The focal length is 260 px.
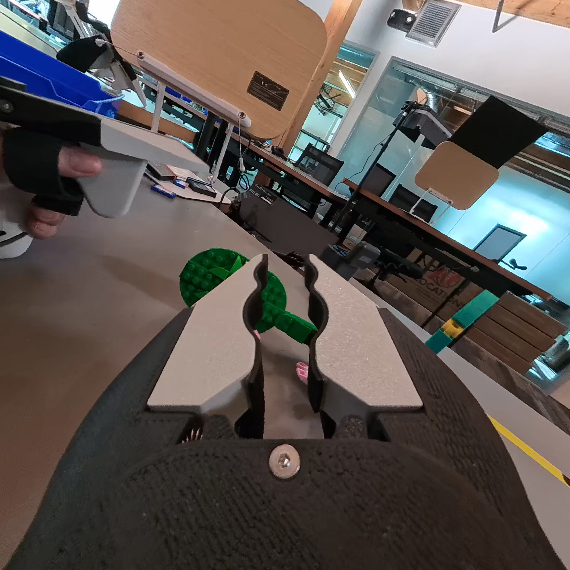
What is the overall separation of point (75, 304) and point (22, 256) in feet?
0.197

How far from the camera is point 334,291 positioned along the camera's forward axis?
103 millimetres

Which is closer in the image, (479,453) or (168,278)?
(479,453)

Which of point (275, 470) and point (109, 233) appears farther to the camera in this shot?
point (109, 233)

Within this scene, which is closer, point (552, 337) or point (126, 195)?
point (126, 195)

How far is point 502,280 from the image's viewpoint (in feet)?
4.378

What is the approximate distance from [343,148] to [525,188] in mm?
2197

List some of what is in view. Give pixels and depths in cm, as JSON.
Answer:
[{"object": "grey desk", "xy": [76, 322], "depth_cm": 17.4}]

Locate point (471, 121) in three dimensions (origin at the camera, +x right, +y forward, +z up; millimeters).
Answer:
(837, 1155, 736)

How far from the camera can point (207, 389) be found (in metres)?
0.068

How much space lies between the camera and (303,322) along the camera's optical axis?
233 millimetres

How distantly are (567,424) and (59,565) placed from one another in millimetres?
3948

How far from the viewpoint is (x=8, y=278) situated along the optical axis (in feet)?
0.578

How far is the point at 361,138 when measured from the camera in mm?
3652

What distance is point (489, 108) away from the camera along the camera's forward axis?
3.563 ft

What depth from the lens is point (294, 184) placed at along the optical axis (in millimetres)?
1849

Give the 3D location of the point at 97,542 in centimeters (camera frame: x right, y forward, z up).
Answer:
(-2.9, 4.2, -4.0)

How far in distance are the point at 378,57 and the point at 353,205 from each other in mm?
3025
